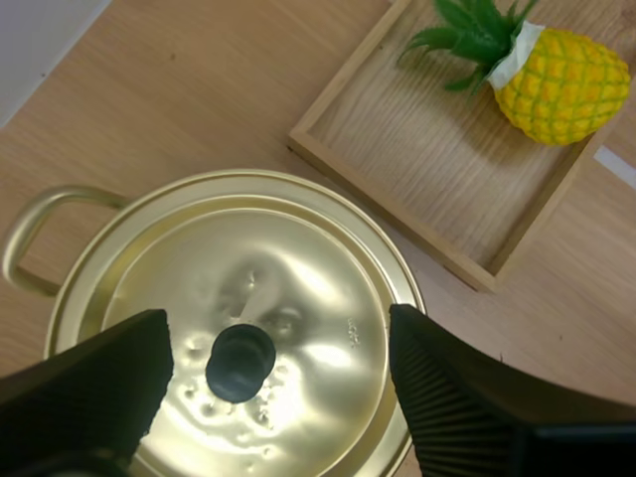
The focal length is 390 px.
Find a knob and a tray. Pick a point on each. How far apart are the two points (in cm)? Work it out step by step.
Knob: at (238, 362), depth ≈ 14.5 cm
Tray: at (389, 214), depth ≈ 23.7 cm
Offset across the image ≈ 9.4 cm
Depth offset = 23.7 - 14.5 = 9.2 cm
Total distance = sqrt(offset across the image^2 + depth offset^2) = sqrt(9.4^2 + 9.2^2) = 13.2 cm
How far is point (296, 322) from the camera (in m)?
0.17
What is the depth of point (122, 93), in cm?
24.0
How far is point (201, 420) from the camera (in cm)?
17.1
